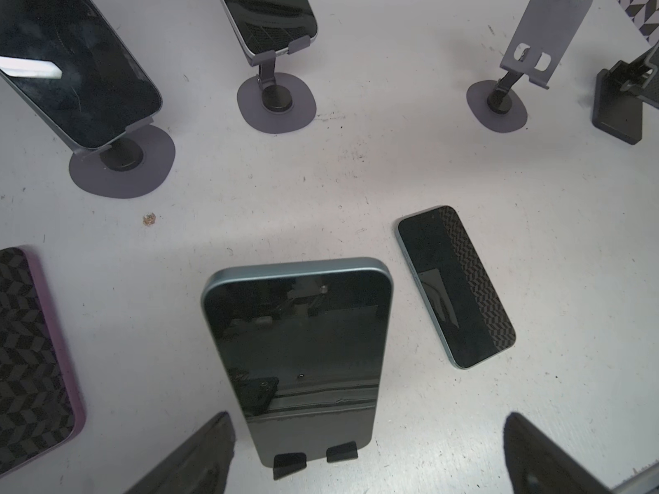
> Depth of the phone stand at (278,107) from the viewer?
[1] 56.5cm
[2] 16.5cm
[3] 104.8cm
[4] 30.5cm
[4] 30.5cm
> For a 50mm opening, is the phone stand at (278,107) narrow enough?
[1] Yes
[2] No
[2] No
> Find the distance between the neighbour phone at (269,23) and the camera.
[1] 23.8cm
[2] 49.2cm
[1] 23.8cm
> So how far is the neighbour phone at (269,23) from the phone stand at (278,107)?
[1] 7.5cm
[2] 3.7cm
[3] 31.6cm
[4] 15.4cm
[1] 7.5cm
